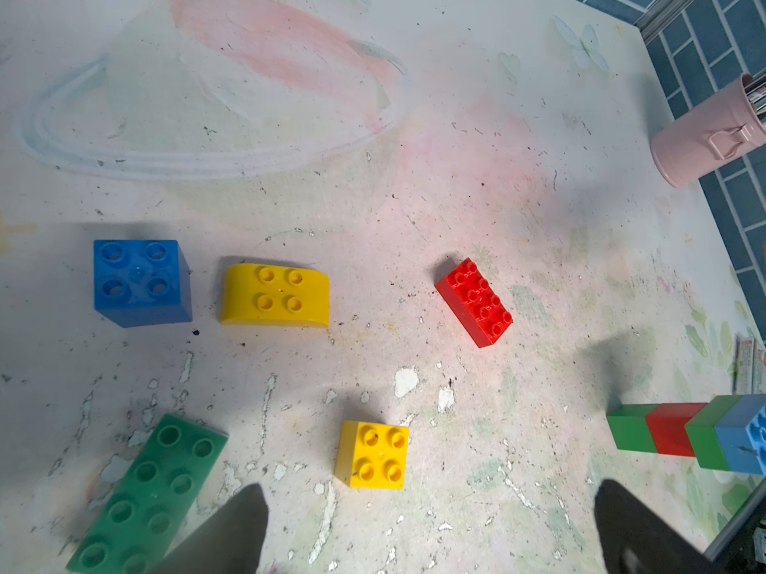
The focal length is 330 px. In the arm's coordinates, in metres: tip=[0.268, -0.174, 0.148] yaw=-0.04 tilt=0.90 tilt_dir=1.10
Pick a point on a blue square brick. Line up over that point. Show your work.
Blue square brick: at (140, 270)
Going straight down, the gripper lands at: (327, 448)
Gap right in the picture ≈ -0.102 m
Gap up in the picture ≈ 0.080 m
Picture right, in the arm's axes = (cos(yaw), sin(yaw)) = (cos(-0.04), sin(-0.04)) = (0.999, -0.040)
Picture up, in the arm's axes = (-sin(yaw), cos(yaw)) = (0.040, 0.999)
Move = gap right * picture right + gap up * picture up = -0.102 * (0.999, -0.040) + 0.080 * (0.040, 0.999) = (-0.099, 0.084) m
Goal = tip + move = (0.268, -0.174) + (-0.099, 0.084) = (0.169, -0.090) m
Length of the move = sqrt((-0.099)^2 + 0.084^2) = 0.130 m
Lined up already (within 0.02 m)? 0.130 >= 0.02, so no
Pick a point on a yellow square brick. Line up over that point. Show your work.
Yellow square brick: at (373, 446)
Going straight down, the gripper lands at: (327, 448)
Gap right in the picture ≈ 0.016 m
Gap up in the picture ≈ 0.003 m
Picture right, in the arm's axes = (cos(yaw), sin(yaw)) = (cos(-0.04), sin(-0.04)) = (0.999, -0.040)
Picture up, in the arm's axes = (-sin(yaw), cos(yaw)) = (0.040, 0.999)
Move = gap right * picture right + gap up * picture up = 0.016 * (0.999, -0.040) + 0.003 * (0.040, 0.999) = (0.016, 0.002) m
Goal = tip + move = (0.268, -0.174) + (0.016, 0.002) = (0.284, -0.172) m
Length of the move = sqrt(0.016^2 + 0.002^2) = 0.016 m
Lined up already (within 0.02 m)? 0.016 < 0.02, so yes
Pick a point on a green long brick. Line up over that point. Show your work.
Green long brick: at (628, 419)
Going straight down, the gripper lands at: (327, 448)
Gap right in the picture ≈ 0.267 m
Gap up in the picture ≈ 0.015 m
Picture right, in the arm's axes = (cos(yaw), sin(yaw)) = (cos(-0.04), sin(-0.04)) = (0.999, -0.040)
Picture up, in the arm's axes = (-sin(yaw), cos(yaw)) = (0.040, 0.999)
Move = gap right * picture right + gap up * picture up = 0.267 * (0.999, -0.040) + 0.015 * (0.040, 0.999) = (0.267, 0.004) m
Goal = tip + move = (0.268, -0.174) + (0.267, 0.004) = (0.535, -0.170) m
Length of the move = sqrt(0.267^2 + 0.004^2) = 0.267 m
Lined up already (within 0.02 m)? 0.267 >= 0.02, so no
